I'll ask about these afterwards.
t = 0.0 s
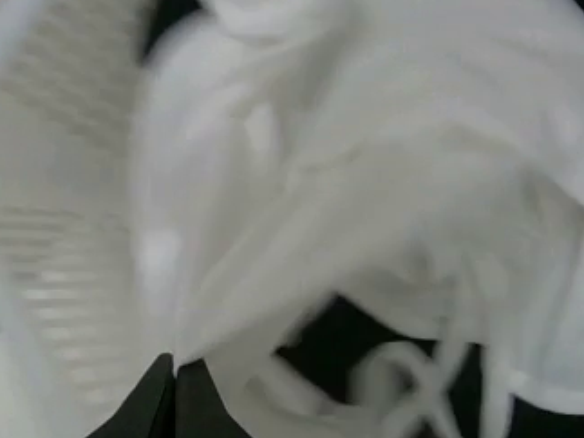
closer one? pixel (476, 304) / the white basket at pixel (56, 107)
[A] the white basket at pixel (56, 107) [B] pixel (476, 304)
B

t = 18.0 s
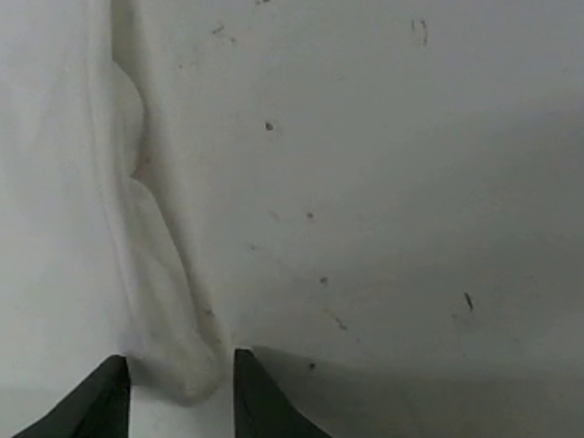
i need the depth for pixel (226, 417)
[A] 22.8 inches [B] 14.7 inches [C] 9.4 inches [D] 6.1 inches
D

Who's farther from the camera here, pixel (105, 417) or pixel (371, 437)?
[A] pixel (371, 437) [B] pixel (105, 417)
A

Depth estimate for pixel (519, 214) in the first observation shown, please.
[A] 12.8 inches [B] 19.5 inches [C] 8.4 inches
C

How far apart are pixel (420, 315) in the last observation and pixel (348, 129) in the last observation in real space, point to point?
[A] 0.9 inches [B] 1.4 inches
B

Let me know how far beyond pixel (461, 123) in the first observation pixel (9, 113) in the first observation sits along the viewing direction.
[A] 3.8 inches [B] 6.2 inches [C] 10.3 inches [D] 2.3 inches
A

